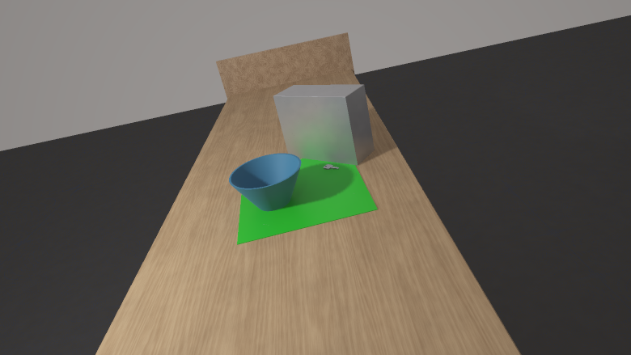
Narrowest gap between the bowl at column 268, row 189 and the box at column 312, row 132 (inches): 4.3 in
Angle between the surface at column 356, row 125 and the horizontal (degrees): 90 deg
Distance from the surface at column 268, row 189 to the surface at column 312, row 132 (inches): 9.5 in
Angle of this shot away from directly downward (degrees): 63 deg
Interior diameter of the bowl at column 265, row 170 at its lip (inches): 5.5 in
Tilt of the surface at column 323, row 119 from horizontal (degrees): 90 deg
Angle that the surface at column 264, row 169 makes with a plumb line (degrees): 27 deg
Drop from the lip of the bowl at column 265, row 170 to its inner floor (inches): 2.8 in
